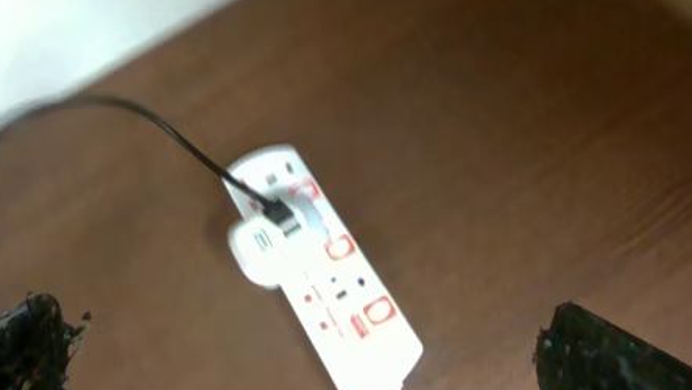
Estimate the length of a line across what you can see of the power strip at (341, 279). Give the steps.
Actual span ~ 6.5 cm
Opposite edges: (295, 311), (369, 262)
Span in pixels = sqrt((369 - 295)**2 + (311 - 262)**2) = 89 px
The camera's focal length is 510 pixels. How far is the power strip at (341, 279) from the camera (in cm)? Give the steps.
Distance = focal length * actual span / span in pixels = 510 * 6.5 / 89 = 37.2 cm
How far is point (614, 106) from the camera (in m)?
0.43
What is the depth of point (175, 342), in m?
0.40
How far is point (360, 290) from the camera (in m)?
0.37
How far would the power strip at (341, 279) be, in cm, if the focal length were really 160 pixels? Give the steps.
Distance = focal length * actual span / span in pixels = 160 * 6.5 / 89 = 11.7 cm
